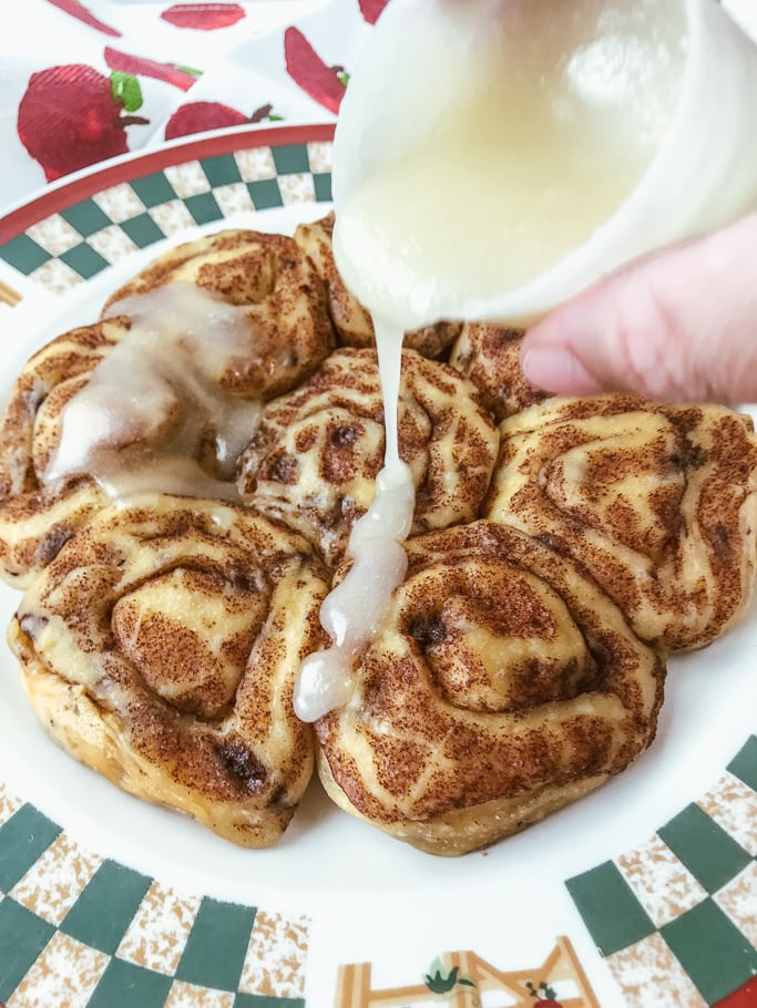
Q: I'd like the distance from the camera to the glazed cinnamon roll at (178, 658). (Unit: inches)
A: Around 11.5 in
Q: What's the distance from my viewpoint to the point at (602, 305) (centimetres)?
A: Around 23.7 cm
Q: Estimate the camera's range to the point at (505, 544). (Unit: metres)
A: Around 0.308 m
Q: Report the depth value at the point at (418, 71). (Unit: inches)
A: Around 10.9 in
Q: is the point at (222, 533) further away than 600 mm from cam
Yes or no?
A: No
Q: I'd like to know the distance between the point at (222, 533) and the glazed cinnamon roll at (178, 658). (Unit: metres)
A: Around 0.035 m
